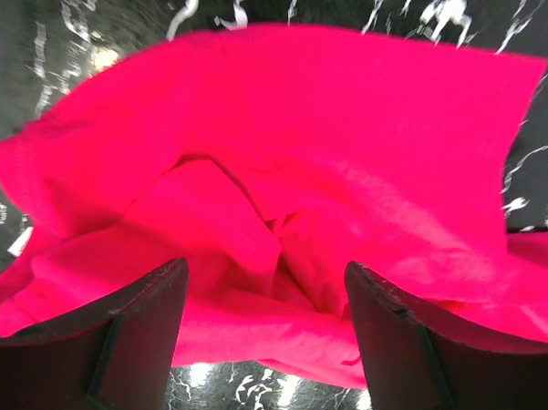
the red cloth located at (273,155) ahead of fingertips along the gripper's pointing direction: 8.3 cm
